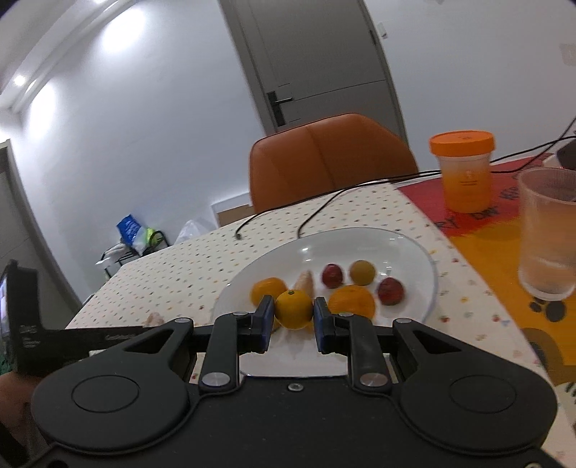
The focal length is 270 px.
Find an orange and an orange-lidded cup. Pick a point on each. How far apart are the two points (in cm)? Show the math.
Orange: pixel (355, 299), depth ≈ 20.2 cm
Orange-lidded cup: pixel (463, 153), depth ≈ 28.6 cm
Offset in the image plane ≈ 23.0 cm
Depth offset = 28.6 - 20.2 = 8.4 cm
Straight-line distance = sqrt(offset in the image plane^2 + depth offset^2) = sqrt(23.0^2 + 8.4^2) = 24.5 cm
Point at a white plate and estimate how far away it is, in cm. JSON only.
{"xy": [292, 355], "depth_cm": 21.3}
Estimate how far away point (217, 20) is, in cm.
125.7
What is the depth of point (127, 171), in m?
1.695
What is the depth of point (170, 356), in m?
0.064
